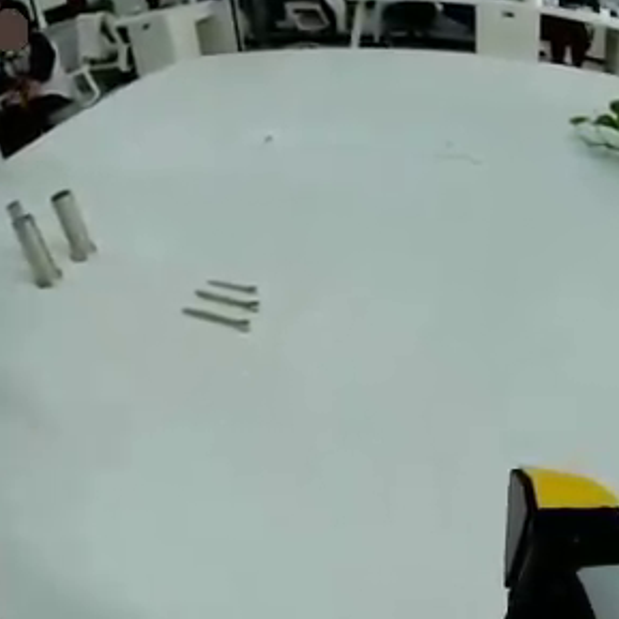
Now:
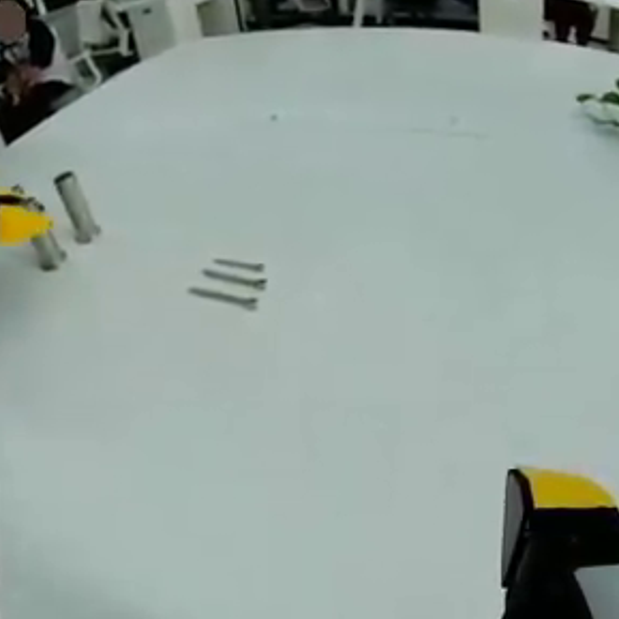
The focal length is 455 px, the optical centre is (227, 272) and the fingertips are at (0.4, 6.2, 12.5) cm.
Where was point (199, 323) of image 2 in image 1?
[193, 343]
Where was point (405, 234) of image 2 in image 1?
[399, 257]
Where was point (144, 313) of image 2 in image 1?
[139, 332]
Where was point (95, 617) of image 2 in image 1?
out of view
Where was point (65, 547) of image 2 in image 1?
[59, 555]
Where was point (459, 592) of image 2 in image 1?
[455, 602]
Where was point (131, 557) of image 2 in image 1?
[125, 567]
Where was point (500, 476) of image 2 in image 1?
[502, 480]
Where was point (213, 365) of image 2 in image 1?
[206, 384]
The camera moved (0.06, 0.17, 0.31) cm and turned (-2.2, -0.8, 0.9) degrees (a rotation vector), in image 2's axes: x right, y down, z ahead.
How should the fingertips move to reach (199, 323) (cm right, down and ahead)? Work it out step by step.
Match in image 1: (193, 343)
Lens distortion: small
With the camera's turn undone = (193, 343) rotated by (2.2, 0.8, -0.9) degrees = (201, 326)
Parallax in y = 326 - 323 = 3 px, too small to triangulate
Depth by eye ≈ 29.5 cm
Right of the camera = (x - centre x) · depth / focal length = (199 - 227) · 29.5 / 455 = -1.8 cm
Down from the camera = (y - centre y) · depth / focal length = (323 - 272) · 29.5 / 455 = 3.3 cm
Offset = (right, down, depth) - fingertips = (-1.8, 3.3, 29.5) - (0.4, 6.2, 12.5) = (-2.2, -2.9, 17.0) cm
Between the fingers? no
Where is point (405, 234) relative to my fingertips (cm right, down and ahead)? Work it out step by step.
Match in image 1: (399, 257)
Lens distortion: small
With the camera's turn undone = (399, 257) rotated by (2.2, 0.8, -0.9) degrees = (406, 237)
Parallax in y = 237 - 234 = 3 px, too small to triangulate
Depth by eye ≈ 32.2 cm
Right of the camera ≈ 13.4 cm
Down from the camera ≈ -2.8 cm
Offset = (right, down, depth) - fingertips = (13.4, -2.8, 32.2) - (0.4, 6.2, 12.5) = (13.0, -9.0, 19.7) cm
Between the fingers? no
